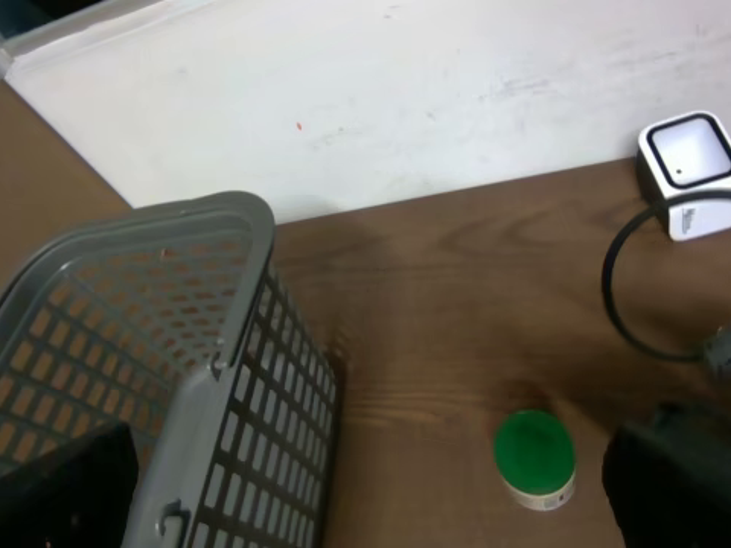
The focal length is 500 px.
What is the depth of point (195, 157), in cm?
73.3
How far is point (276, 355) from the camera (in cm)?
41.5
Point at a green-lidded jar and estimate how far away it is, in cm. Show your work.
Position in the image: (533, 442)
Opposite edges: (495, 460), (574, 460)
Size in pixels = 574 - 495 = 79 px
Actual size ≈ 6.4 cm
Distance = focal length × actual size / size in pixels = 500 × 6.4 / 79 = 40.5 cm
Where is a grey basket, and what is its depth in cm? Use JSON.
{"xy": [140, 329], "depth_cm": 57.8}
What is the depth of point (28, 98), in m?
0.677
